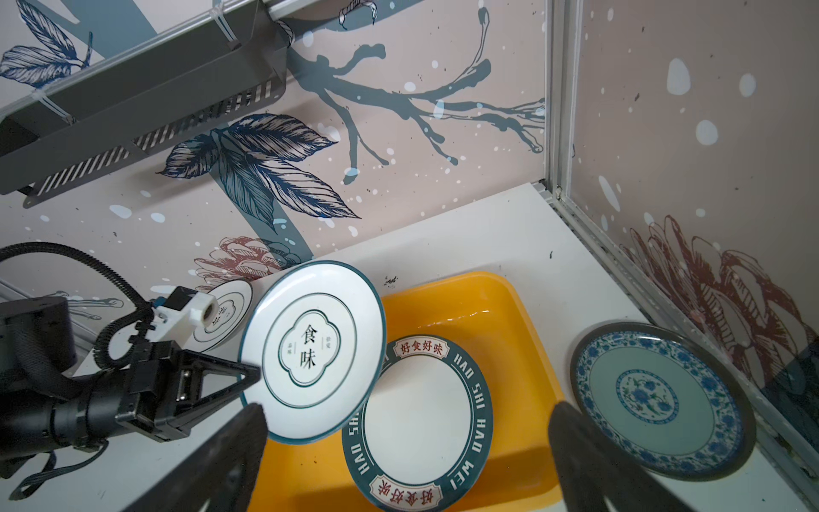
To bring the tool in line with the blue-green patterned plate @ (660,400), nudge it right.
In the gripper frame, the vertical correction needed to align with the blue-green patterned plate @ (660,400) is 183 mm down.
